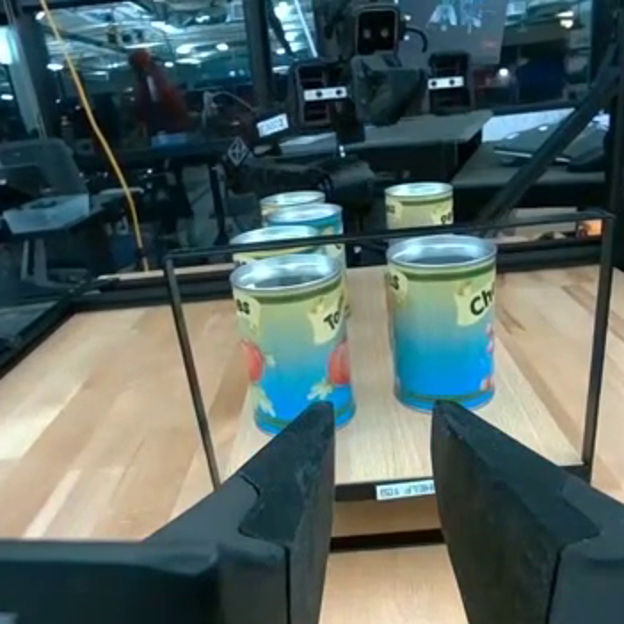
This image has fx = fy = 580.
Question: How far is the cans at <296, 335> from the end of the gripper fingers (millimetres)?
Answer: 222 mm

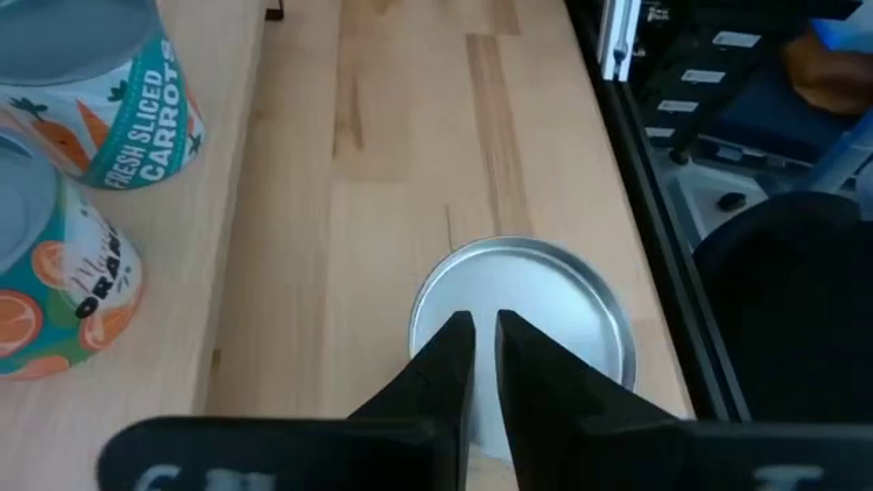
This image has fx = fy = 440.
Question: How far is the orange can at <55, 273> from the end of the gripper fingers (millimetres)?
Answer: 122 mm

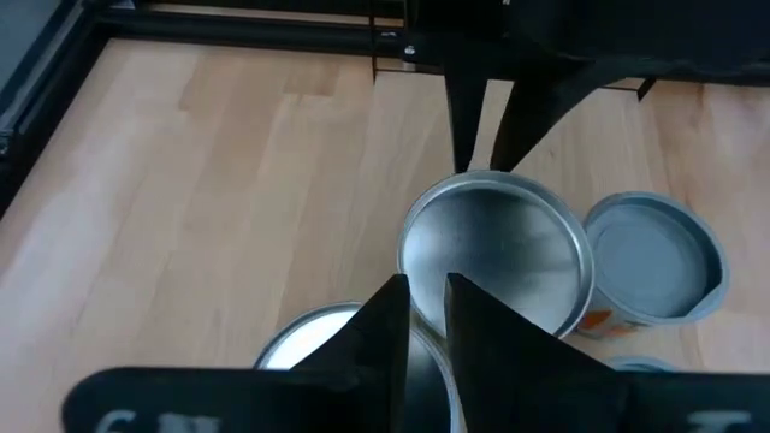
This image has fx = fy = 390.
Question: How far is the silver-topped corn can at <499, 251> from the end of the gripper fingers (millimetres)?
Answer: 48 mm

